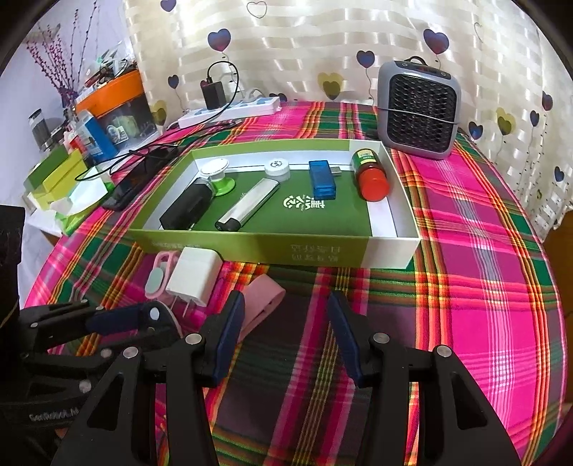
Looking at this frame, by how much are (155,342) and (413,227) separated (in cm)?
18.4

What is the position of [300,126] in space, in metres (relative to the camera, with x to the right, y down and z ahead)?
(0.028, -0.202, 0.354)

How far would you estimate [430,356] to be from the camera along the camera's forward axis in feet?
0.212

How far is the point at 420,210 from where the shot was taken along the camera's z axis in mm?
188

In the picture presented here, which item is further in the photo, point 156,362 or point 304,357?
point 304,357

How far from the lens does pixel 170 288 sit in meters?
0.143

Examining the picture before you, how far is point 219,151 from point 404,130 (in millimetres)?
243

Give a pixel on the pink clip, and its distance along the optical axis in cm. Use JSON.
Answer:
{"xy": [263, 301], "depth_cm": 12.9}

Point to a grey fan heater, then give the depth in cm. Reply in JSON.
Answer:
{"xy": [419, 107], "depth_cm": 20.1}

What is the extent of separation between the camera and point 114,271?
0.184 m

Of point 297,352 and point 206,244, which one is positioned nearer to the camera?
point 297,352

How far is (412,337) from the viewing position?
11.7cm

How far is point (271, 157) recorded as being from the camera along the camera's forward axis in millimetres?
253

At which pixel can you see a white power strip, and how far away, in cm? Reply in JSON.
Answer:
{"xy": [229, 109], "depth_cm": 42.1}

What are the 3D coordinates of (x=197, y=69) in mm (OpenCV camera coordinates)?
(-240, -469, 436)

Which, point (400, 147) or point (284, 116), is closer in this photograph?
point (400, 147)

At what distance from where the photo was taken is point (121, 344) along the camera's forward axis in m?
0.087

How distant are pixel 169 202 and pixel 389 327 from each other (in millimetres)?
247

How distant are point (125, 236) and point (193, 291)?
0.157 metres

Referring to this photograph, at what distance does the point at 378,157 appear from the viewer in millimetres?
205
